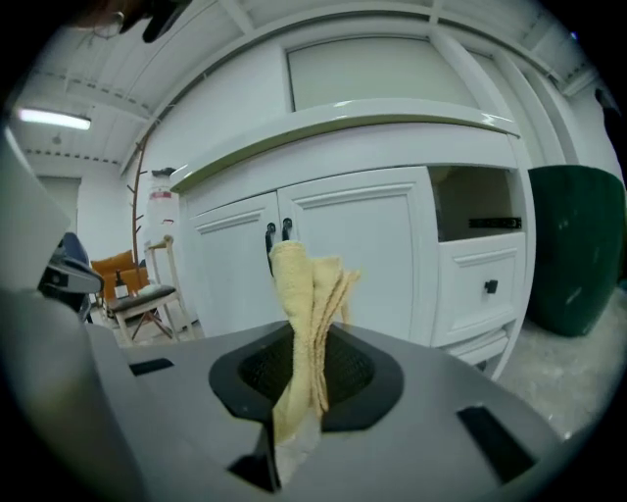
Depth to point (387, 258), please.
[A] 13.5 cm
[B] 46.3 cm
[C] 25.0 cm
C
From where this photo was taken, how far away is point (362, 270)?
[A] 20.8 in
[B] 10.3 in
B
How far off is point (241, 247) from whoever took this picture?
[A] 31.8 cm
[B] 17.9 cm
A
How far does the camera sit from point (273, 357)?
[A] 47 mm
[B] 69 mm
B
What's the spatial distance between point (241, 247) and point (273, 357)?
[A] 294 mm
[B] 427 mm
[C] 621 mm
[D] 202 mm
A
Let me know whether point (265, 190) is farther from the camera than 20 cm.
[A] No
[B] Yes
B
